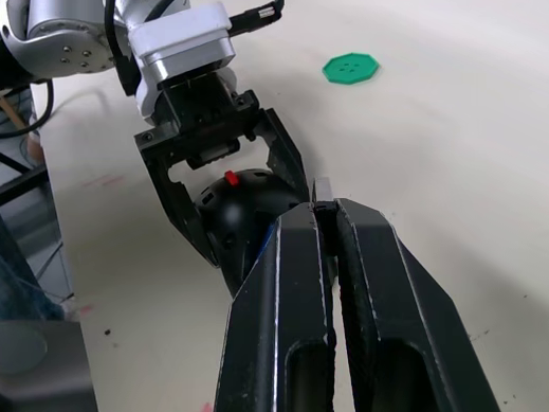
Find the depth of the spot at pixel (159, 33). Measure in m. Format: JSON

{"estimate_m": 0.193}

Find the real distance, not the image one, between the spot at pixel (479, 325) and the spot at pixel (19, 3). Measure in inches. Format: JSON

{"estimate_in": 13.6}

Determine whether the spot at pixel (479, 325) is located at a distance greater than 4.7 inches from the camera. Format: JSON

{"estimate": true}

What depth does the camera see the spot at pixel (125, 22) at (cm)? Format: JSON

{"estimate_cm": 25.3}

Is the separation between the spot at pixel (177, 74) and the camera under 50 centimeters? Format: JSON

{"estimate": true}

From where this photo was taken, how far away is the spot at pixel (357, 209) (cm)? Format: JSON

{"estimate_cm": 8.7}

